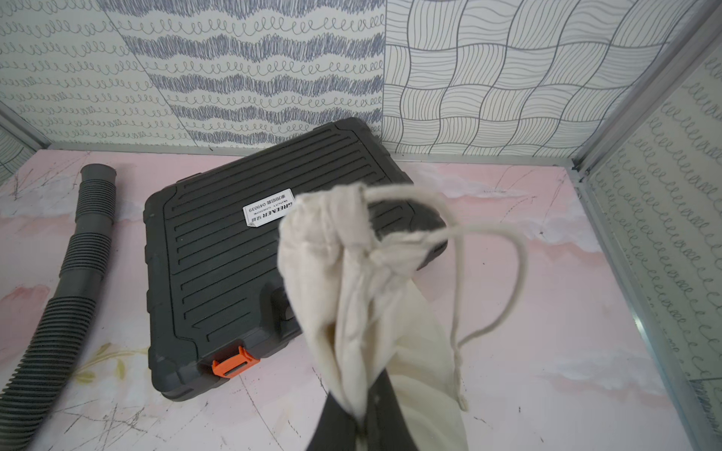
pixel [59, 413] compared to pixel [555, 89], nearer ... pixel [59, 413]
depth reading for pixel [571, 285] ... 0.354 m
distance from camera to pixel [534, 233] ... 0.399 m
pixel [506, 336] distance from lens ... 0.325 m
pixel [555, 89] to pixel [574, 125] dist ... 0.092 m
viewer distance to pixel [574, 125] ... 0.447 m
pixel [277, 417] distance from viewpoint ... 0.291 m
